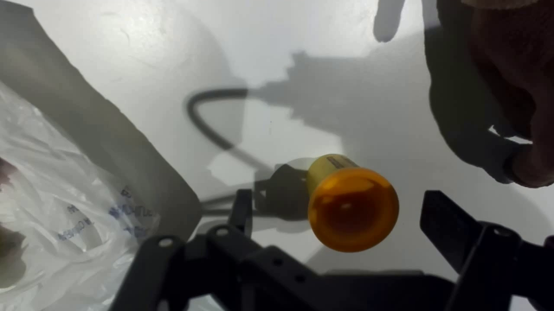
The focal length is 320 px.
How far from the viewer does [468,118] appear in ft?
0.730

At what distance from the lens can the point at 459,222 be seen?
0.127 m

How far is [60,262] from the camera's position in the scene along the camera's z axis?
20.1 cm

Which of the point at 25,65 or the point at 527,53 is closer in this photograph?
the point at 527,53

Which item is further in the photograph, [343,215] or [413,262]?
[413,262]

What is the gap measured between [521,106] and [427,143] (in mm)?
60

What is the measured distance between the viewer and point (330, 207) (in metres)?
0.174

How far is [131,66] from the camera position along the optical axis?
196mm

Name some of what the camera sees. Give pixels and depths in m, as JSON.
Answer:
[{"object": "tub", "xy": [352, 211], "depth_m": 0.177}]

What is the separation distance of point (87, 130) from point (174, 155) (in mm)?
56

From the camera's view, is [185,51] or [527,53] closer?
[527,53]

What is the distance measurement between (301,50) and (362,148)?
80 millimetres

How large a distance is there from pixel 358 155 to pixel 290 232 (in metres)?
0.077

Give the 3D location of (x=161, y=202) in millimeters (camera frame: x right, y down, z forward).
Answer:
(-83, 32, 226)

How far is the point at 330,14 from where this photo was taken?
194mm

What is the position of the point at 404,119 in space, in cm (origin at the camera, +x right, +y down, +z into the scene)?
(8.7, -2.6, 21.9)

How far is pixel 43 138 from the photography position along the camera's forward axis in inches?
6.00

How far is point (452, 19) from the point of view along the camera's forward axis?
0.200m
